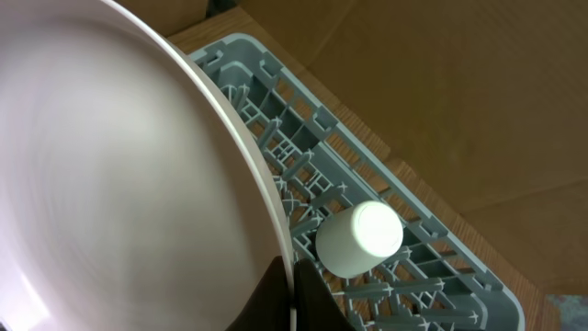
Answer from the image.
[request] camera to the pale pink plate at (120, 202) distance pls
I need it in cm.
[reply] 12.5 cm.
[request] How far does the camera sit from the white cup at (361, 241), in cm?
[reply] 28.7 cm.
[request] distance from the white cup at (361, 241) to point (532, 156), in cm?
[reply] 30.2 cm.
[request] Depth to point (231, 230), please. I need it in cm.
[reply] 11.2 cm.
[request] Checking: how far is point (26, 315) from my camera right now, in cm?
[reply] 13.3 cm.
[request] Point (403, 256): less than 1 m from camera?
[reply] Yes.
